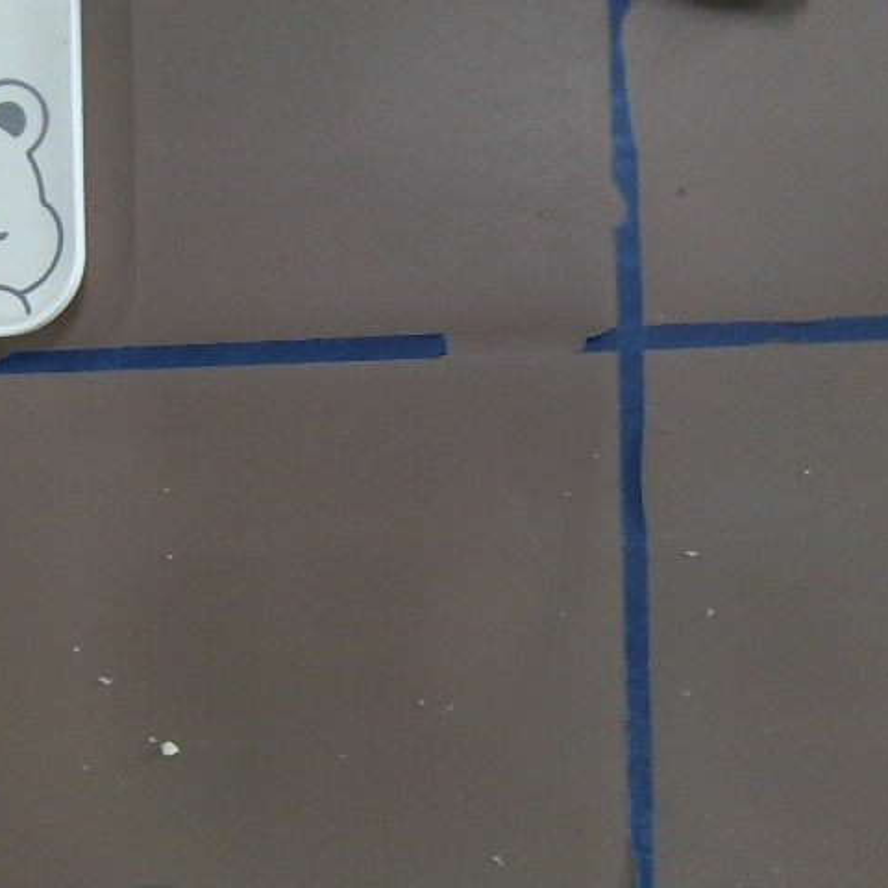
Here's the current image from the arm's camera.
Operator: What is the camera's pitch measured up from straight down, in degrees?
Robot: ~2 degrees.
